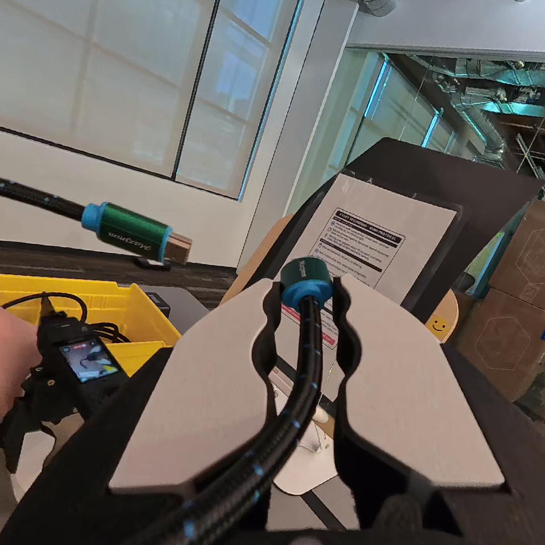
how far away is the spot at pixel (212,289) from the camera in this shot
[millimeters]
Somewhere near 3386 mm.

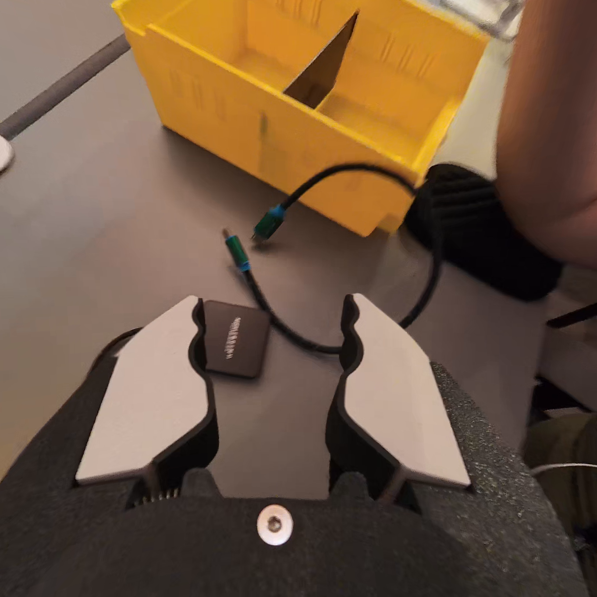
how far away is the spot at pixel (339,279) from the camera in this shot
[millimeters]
Somewhere near 307 mm.

